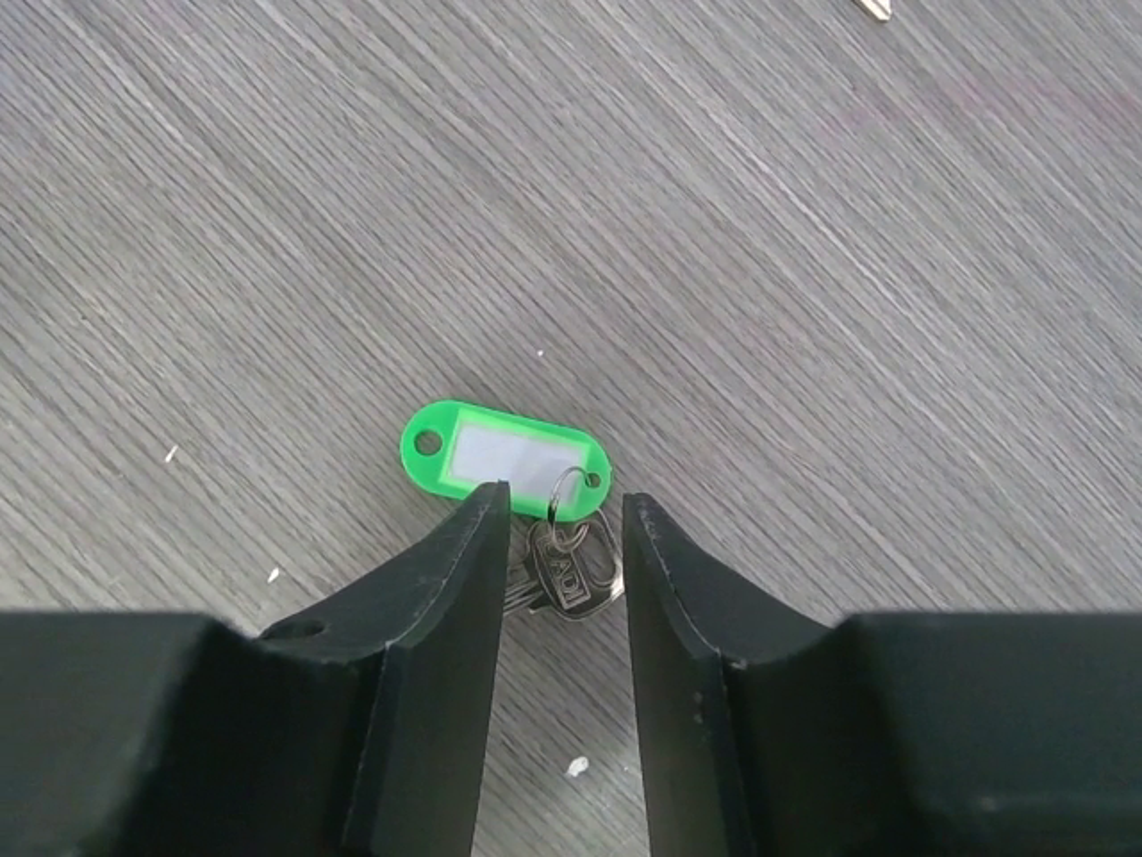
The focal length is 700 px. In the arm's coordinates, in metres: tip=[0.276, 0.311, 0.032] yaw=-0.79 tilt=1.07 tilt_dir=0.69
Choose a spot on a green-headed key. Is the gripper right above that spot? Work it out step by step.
Green-headed key: pixel (457, 445)
Going straight down, the gripper lands at: (553, 515)
Offset right in the image ~ -0.023 m
Offset up in the image ~ 0.015 m
Image right, in the arm's axes = (cos(yaw), sin(yaw)) = (cos(-0.79), sin(-0.79)) = (0.704, -0.710)
Image up, in the arm's axes = (-sin(yaw), cos(yaw)) = (0.710, 0.704)
Move = offset right * image right + offset up * image up = -0.023 * (0.704, -0.710) + 0.015 * (0.710, 0.704) = (-0.006, 0.027) m
Target = tip + move = (0.276, 0.311) + (-0.006, 0.027) = (0.270, 0.338) m
Length of the move = sqrt((-0.006)**2 + 0.027**2) = 0.028 m
Lined up (within 0.02 m)? 0.028 >= 0.02, so no
